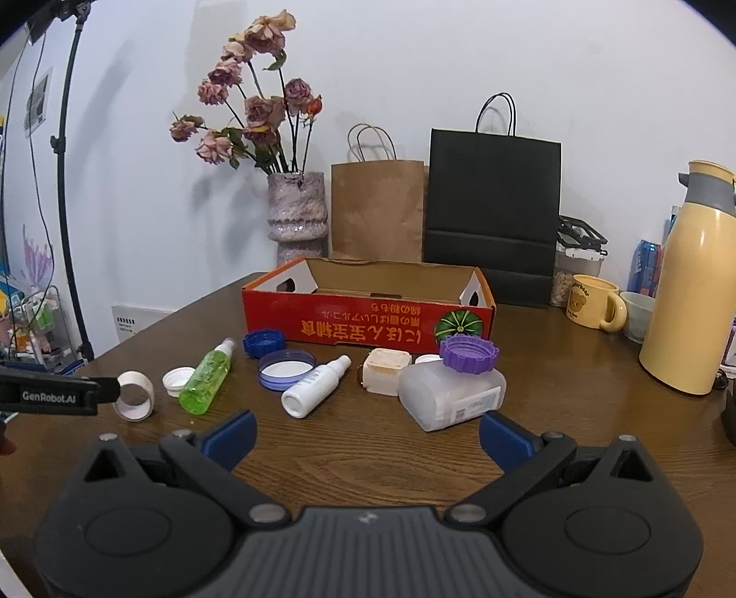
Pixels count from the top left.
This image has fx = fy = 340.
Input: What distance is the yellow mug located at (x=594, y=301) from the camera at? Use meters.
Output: 0.504
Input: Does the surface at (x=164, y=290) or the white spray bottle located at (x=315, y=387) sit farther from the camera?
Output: surface at (x=164, y=290)
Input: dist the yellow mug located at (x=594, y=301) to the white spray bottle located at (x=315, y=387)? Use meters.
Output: 0.493
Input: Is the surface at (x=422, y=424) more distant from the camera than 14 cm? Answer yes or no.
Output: yes
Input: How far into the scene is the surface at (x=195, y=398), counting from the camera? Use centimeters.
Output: 29.1
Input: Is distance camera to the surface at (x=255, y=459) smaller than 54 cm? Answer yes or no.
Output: yes
